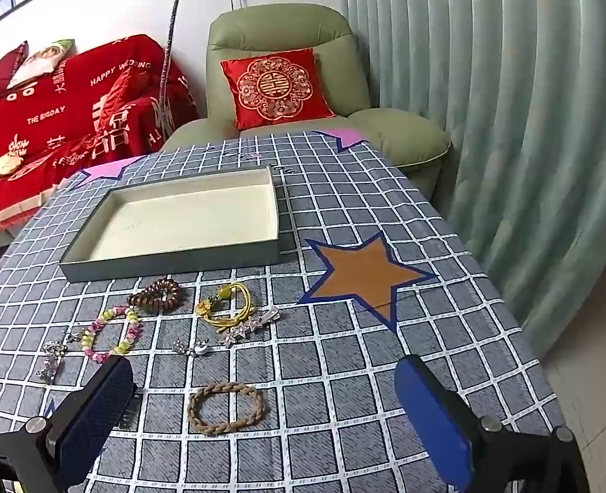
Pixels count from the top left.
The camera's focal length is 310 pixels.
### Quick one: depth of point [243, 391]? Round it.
0.23 m.

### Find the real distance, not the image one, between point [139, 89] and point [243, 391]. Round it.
1.44 m.

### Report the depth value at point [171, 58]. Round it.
1.50 m.

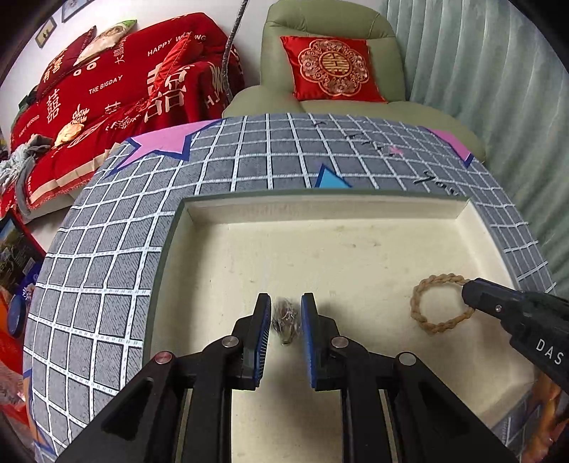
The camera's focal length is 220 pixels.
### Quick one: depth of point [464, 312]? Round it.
0.13 m.

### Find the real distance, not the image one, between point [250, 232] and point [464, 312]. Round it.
0.20 m.

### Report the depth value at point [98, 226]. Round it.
0.19 m.

